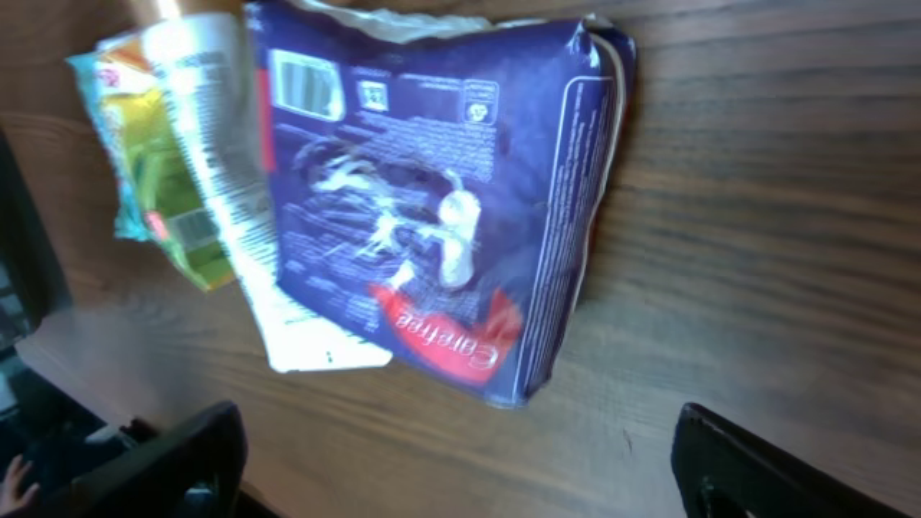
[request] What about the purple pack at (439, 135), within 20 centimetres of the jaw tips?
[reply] yes
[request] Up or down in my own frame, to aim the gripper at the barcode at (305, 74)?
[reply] up
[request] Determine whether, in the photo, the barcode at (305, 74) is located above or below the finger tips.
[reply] above
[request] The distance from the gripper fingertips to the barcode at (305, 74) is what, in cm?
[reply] 12.2
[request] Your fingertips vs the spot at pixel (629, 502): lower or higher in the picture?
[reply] higher
